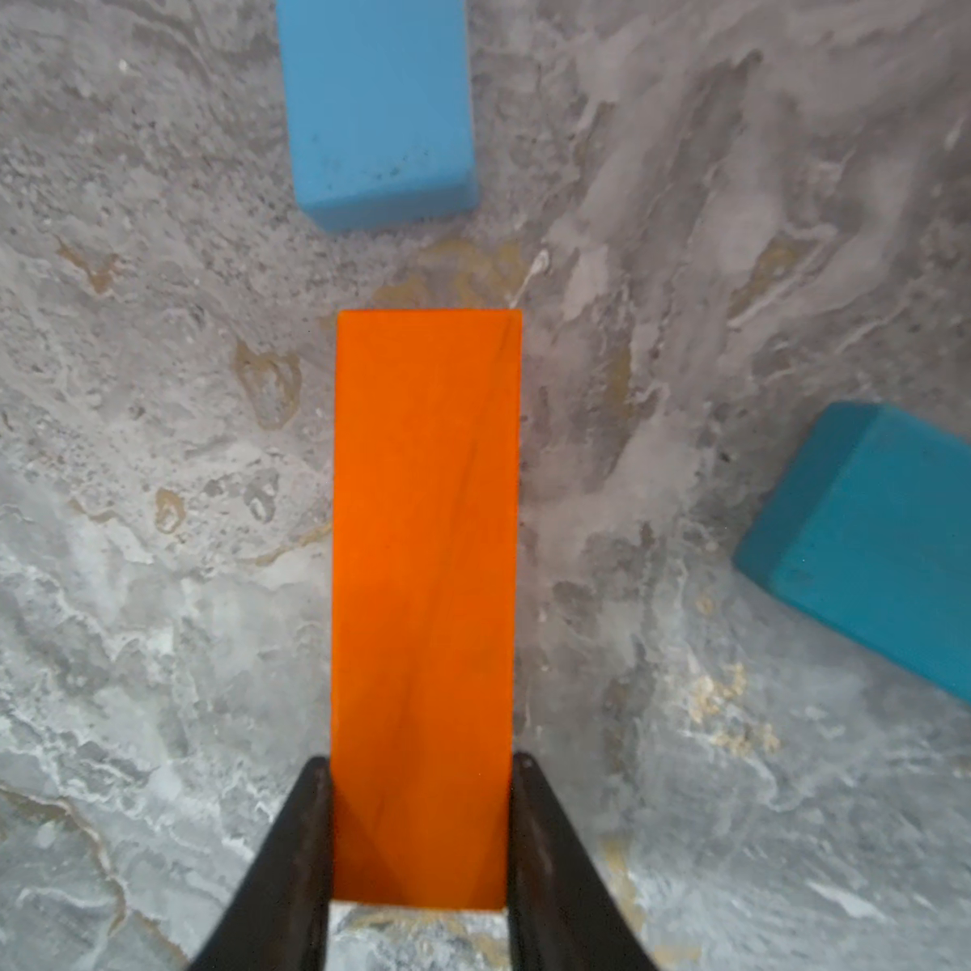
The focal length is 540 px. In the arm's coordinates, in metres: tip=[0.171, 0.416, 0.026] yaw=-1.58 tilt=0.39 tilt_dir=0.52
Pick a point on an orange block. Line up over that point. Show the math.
Orange block: pixel (451, 719)
Going straight down, the gripper lands at: (426, 788)
Gap right in the picture ≈ 0.006 m
Gap up in the picture ≈ 0.018 m
Picture right, in the arm's axes = (cos(yaw), sin(yaw)) = (cos(-1.58), sin(-1.58)) = (-0.009, -1.000)
Picture up, in the arm's axes = (-sin(yaw), cos(yaw)) = (1.000, -0.009)
Move = gap right × picture right + gap up × picture up = 0.006 × (-0.009, -1.000) + 0.018 × (1.000, -0.009) = (0.018, -0.006) m
New position = tip + move = (0.171, 0.416) + (0.018, -0.006) = (0.189, 0.410) m
Length of the move = √(0.018² + (-0.006)²) = 0.019 m
Lined up already (within 0.02 m)? 0.019 < 0.02, so yes
